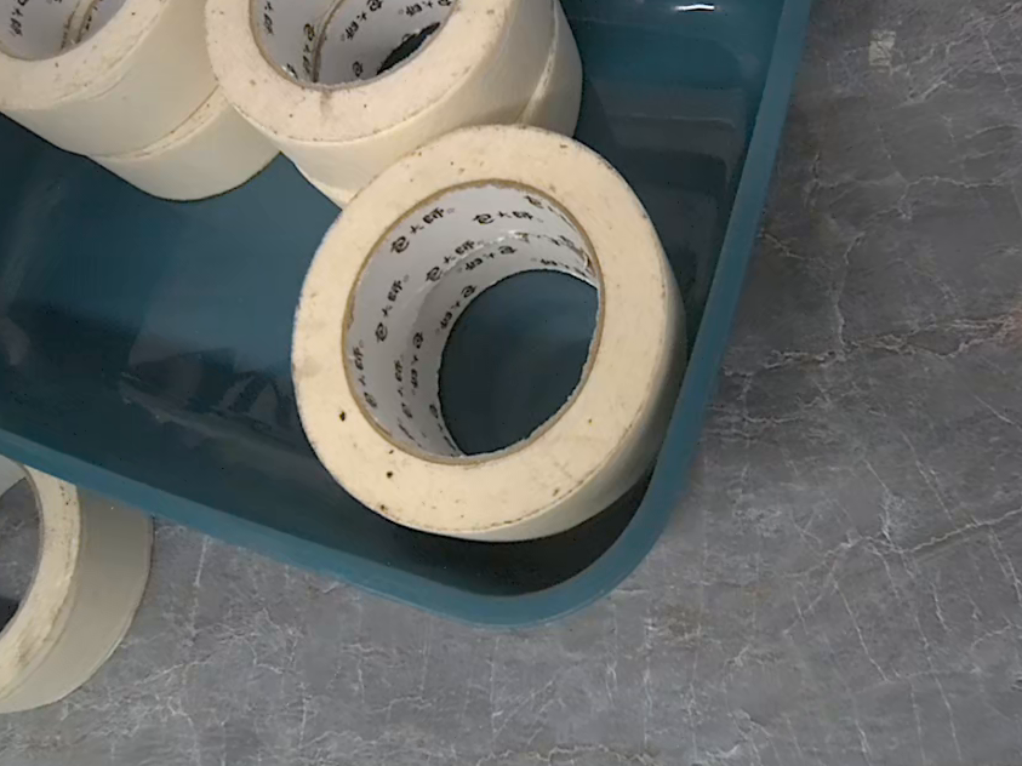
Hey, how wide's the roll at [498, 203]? 11.8 centimetres
